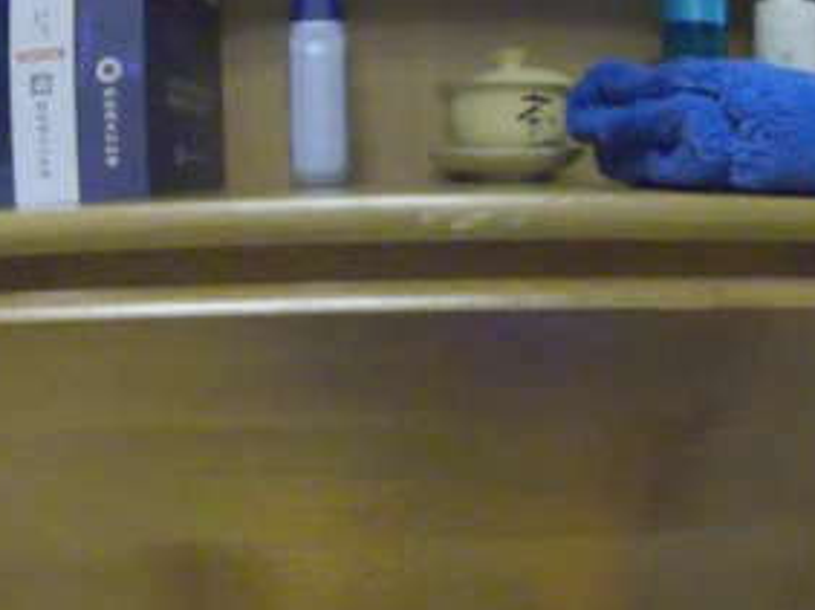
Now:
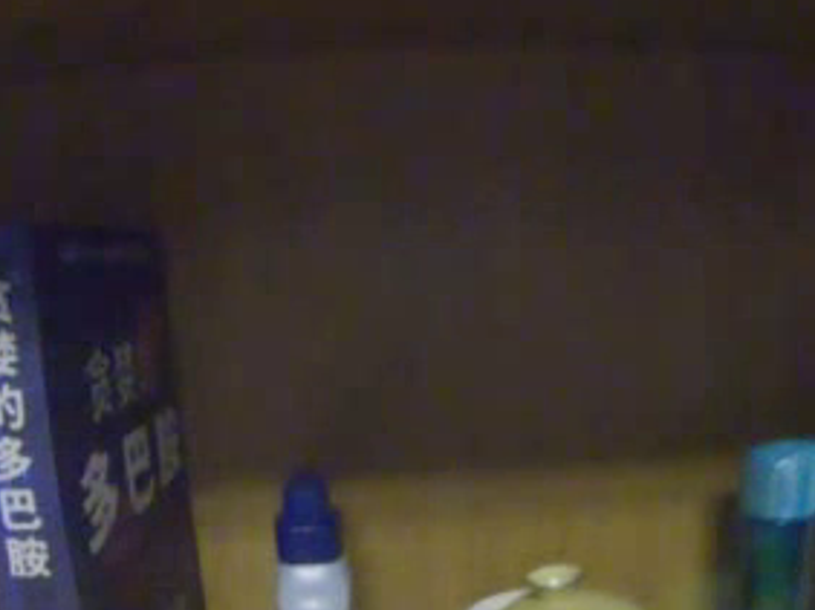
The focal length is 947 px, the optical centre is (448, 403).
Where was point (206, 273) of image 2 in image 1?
out of view
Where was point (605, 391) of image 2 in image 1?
out of view
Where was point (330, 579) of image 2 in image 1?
[331, 32]
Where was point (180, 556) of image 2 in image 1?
[209, 50]
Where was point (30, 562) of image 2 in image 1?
out of view
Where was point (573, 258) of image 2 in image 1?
out of view
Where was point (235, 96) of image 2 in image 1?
out of view
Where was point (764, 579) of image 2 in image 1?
hidden
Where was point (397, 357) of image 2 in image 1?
out of view
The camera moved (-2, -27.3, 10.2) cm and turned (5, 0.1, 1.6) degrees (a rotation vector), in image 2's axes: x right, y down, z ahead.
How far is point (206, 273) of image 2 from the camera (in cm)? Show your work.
In image 1: out of view, so can't triangulate
Depth ≈ 46.7 cm
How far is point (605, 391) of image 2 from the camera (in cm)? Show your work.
In image 1: out of view, so can't triangulate
Depth ≈ 49.3 cm
